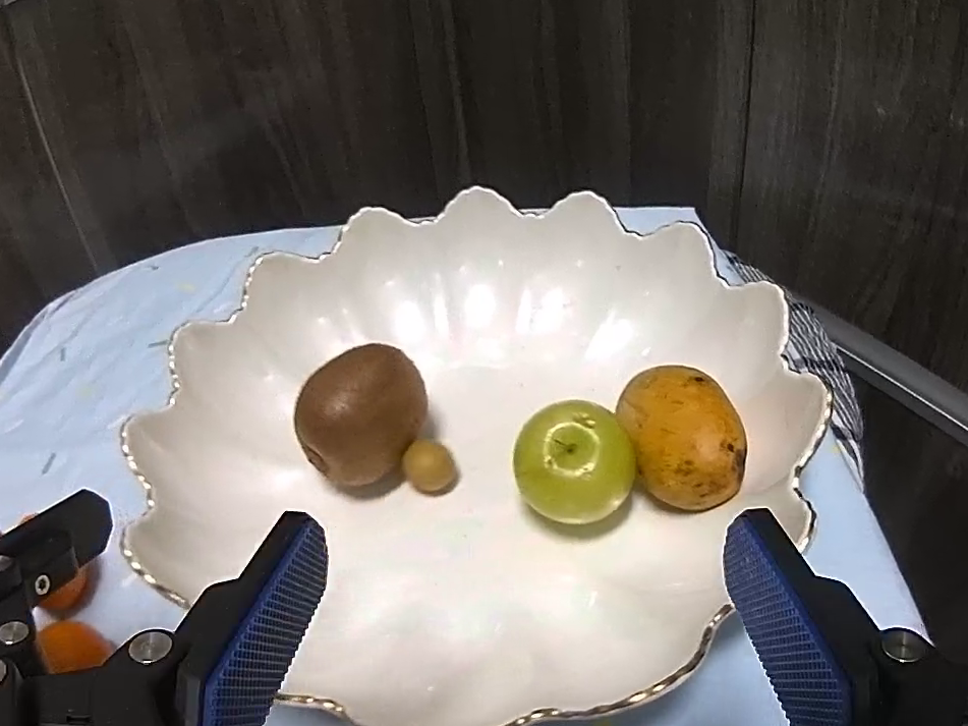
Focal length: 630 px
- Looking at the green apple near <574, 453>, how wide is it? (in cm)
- Roughly 5 cm
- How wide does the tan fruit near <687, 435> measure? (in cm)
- Roughly 4 cm
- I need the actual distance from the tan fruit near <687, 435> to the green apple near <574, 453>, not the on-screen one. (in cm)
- Roughly 4 cm
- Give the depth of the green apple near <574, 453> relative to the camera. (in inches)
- Roughly 9 in
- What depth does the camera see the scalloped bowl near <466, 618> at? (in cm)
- Roughly 22 cm
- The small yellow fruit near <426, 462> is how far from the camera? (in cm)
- Roughly 26 cm
